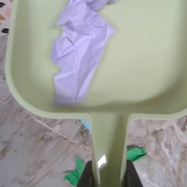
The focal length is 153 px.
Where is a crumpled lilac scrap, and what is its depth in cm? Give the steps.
Location: (83, 35)
Edge pixels: (56, 23), (105, 44)
Size in pixels = √((105 − 56)² + (44 − 23)²) = 53 px
Physical size ≈ 4.0 cm
Distance from the camera = focal length × physical size / size in pixels = 153 × 4.0 / 53 = 11.5 cm
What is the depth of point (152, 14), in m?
0.122
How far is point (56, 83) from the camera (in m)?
0.108
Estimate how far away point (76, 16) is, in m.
0.115
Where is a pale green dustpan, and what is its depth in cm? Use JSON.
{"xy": [151, 47], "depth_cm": 11.8}
